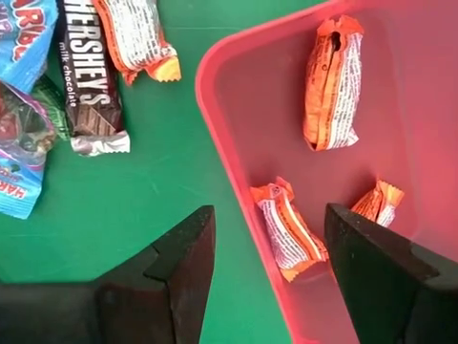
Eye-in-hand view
**Question:** How does the arm need to move the fingertips, in the gripper frame, to reach the red bin near (450, 143) in m? Number only. Positive means right and up and forward.
**Answer:** +0.112, +0.009, +0.077

